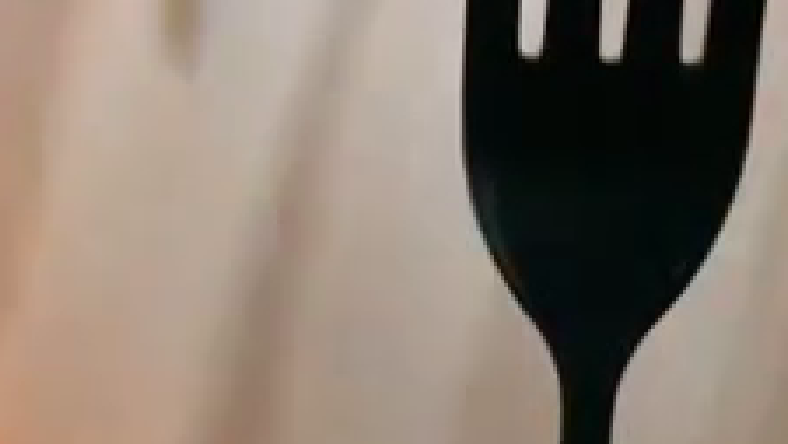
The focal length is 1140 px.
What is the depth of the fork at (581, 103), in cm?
9.5
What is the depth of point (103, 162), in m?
0.220
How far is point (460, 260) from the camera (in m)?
0.221
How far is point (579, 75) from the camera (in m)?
0.094
